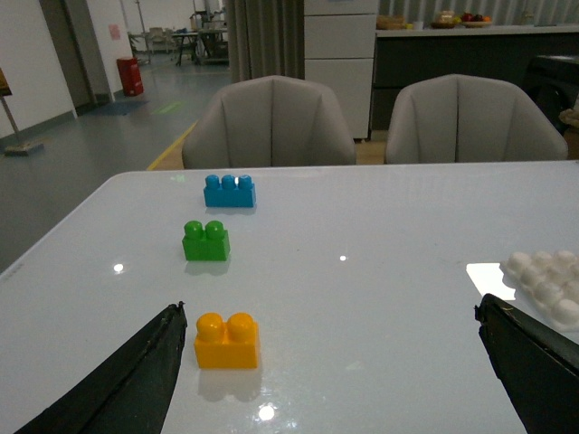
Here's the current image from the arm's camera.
wrist-cam vertical offset from the tool axis to the yellow block ... 217 millimetres down
axial distance tip to the yellow block ... 179 millimetres
the yellow block L/R of the gripper ... left
